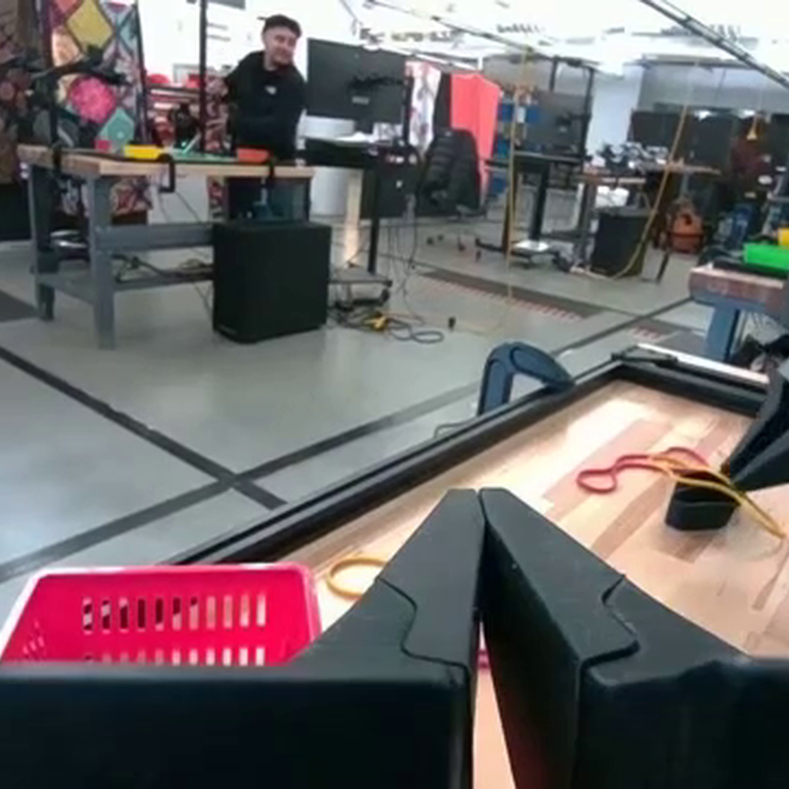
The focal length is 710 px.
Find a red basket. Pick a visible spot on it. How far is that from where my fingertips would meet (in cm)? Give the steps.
Where the fingertips would meet: at (484, 525), depth ≈ 11.0 cm
Red basket: at (222, 614), depth ≈ 29.5 cm
Ahead = object depth − fingertip depth = 29.5 − 11.0 = 18.5 cm
Right of the fingertips ≈ -9.2 cm
Down from the fingertips ≈ 7.0 cm
Total distance = √(ahead² + right² + down²) = √(18.5² + (-9.2)² + 7.0²) = 21.8 cm
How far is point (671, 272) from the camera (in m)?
5.503
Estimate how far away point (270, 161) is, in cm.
334.7
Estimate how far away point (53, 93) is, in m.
3.085
